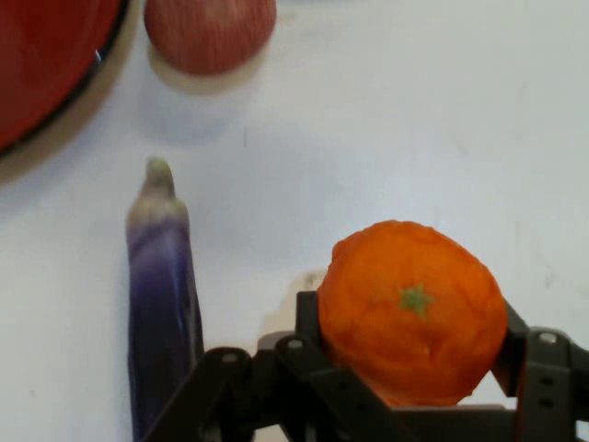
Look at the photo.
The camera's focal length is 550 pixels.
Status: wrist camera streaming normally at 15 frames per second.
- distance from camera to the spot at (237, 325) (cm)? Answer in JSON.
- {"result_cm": 29.1}
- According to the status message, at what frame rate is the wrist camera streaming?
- The wrist camera is streaming at 15 frames per second.
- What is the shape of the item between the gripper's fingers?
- Round, slightly flattened.
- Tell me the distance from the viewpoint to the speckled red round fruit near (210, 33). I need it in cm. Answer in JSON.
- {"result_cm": 26.4}
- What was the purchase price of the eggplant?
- Cannot be determined from the photo.
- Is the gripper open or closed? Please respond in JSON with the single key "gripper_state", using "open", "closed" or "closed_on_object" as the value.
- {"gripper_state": "closed_on_object"}
